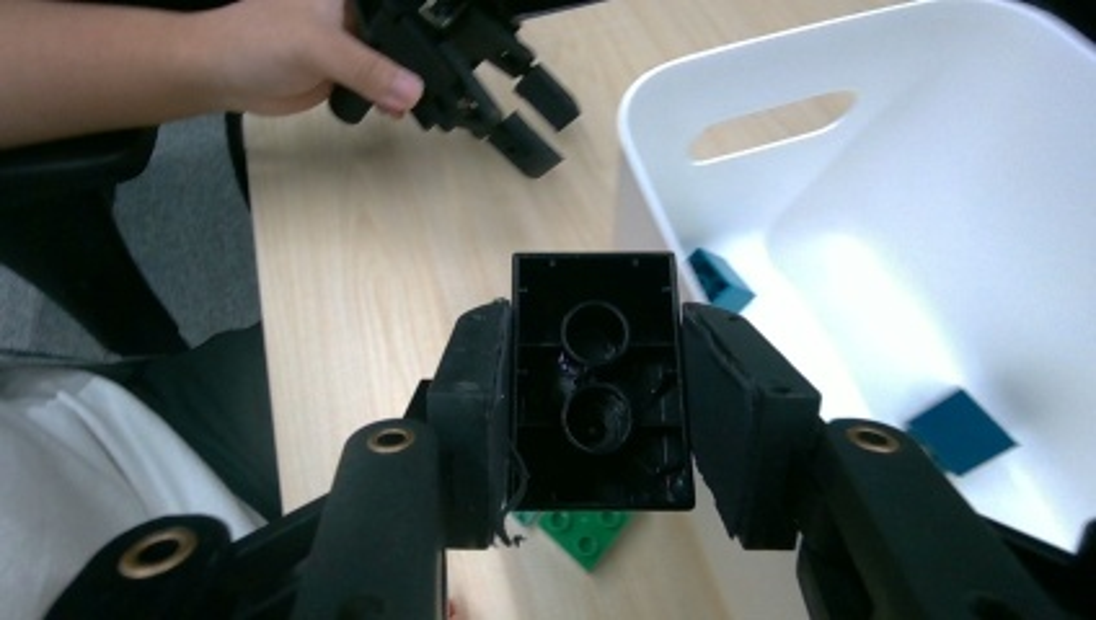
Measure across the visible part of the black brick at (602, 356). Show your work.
Actual span ≈ 5.0 cm
Opposite edges: (602, 254), (602, 510)
Span in pixels = 510 - 254 = 256 px
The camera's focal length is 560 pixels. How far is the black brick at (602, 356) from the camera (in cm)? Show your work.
Distance = focal length × actual span / span in pixels = 560 × 5.0 / 256 = 10.9 cm
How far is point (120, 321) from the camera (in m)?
0.464
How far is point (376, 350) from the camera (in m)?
0.319
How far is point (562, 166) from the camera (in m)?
0.380
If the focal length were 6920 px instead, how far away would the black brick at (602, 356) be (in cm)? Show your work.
Distance = focal length × actual span / span in pixels = 6920 × 5.0 / 256 = 135.2 cm
